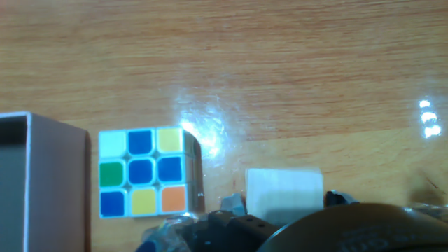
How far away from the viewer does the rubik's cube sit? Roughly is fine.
20 centimeters
